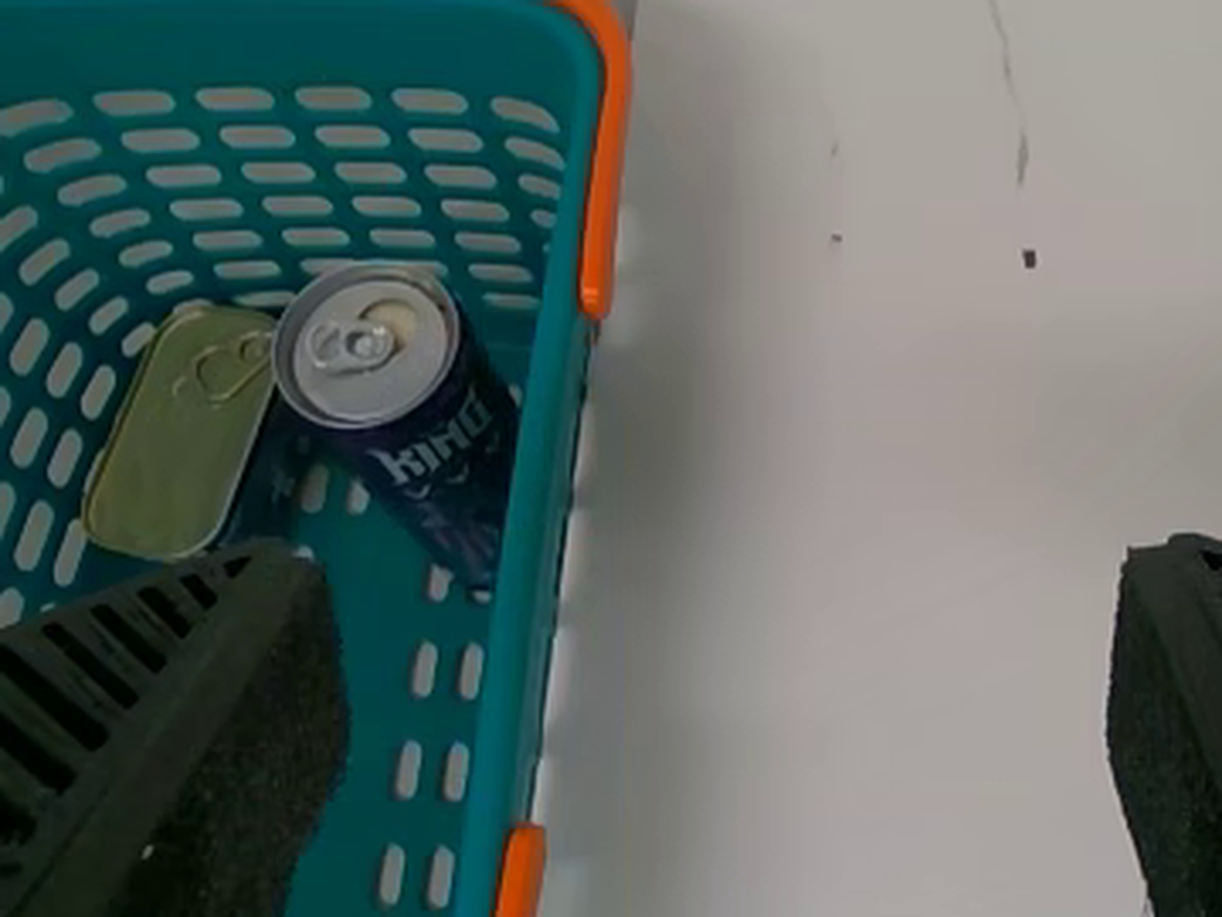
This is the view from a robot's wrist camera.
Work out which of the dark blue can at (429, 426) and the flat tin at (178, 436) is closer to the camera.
The dark blue can.
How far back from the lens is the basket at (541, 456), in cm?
Depth: 31.1 centimetres.
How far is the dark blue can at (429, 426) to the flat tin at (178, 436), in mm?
Best guess: 168 millimetres.
